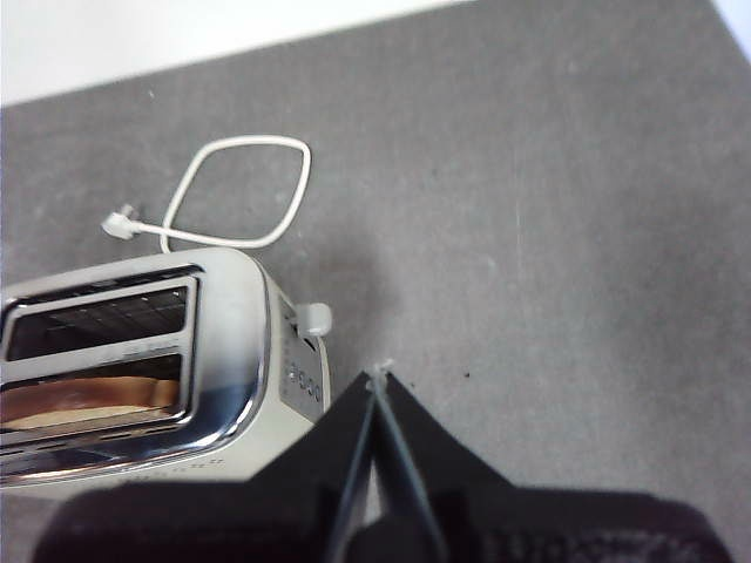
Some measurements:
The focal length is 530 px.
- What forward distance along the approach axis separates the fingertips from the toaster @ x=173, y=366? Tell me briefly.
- 20.6 centimeters ahead.
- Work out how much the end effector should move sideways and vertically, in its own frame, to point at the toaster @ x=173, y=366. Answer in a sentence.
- Shift 14.6 centimeters left and 11.6 centimeters down.
